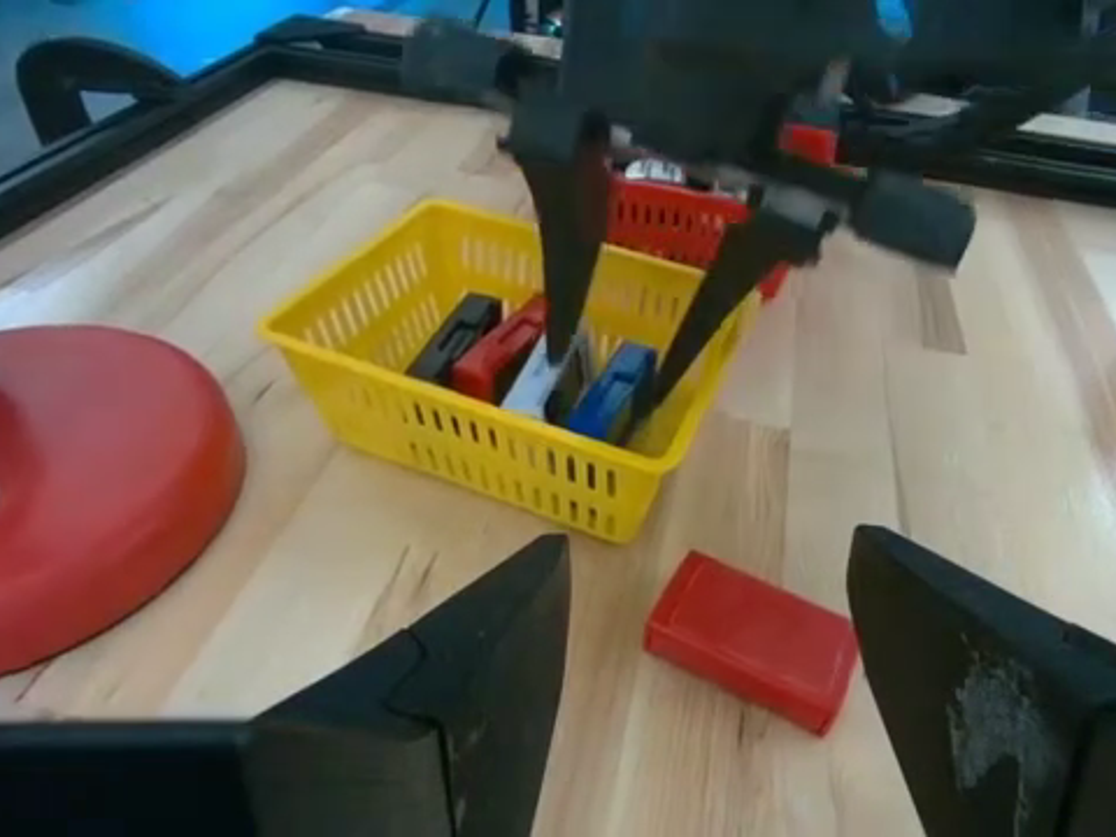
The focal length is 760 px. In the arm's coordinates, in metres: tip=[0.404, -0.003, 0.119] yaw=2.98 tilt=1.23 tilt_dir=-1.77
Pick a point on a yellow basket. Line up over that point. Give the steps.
Yellow basket: at (352, 328)
Where the gripper would land: below the picture
Offset right in the picture ≈ -0.121 m
Offset up in the picture ≈ 0.182 m
Picture right, in the arm's axes = (cos(yaw), sin(yaw)) = (cos(2.98), sin(2.98)) = (-0.987, 0.161)
Picture up, in the arm's axes = (-sin(yaw), cos(yaw)) = (-0.161, -0.987)
Move = offset right × picture right + offset up × picture up = -0.121 × (-0.987, 0.161) + 0.182 × (-0.161, -0.987) = (0.090, -0.199) m
New position = tip + move = (0.404, -0.003) + (0.090, -0.199) = (0.494, -0.202) m
Length of the move = √(0.090² + (-0.199)²) = 0.218 m
Lined up before the move (within 0.02 m)? 0.218 ≥ 0.02, so no
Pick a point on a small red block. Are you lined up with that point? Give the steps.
Small red block: at (733, 628)
Where the gripper would land: below the picture
Offset right in the picture ≈ 0.026 m
Offset up in the picture ≈ 0.066 m
Picture right, in the arm's axes = (cos(yaw), sin(yaw)) = (cos(2.98), sin(2.98)) = (-0.987, 0.161)
Picture up, in the arm's axes = (-sin(yaw), cos(yaw)) = (-0.161, -0.987)
Move = offset right × picture right + offset up × picture up = 0.026 × (-0.987, 0.161) + 0.066 × (-0.161, -0.987) = (-0.036, -0.061) m
New position = tip + move = (0.404, -0.003) + (-0.036, -0.061) = (0.368, -0.064) m
Length of the move = √((-0.036)² + (-0.061)²) = 0.071 m
Lined up (within 0.02 m)? 0.071 ≥ 0.02, so no
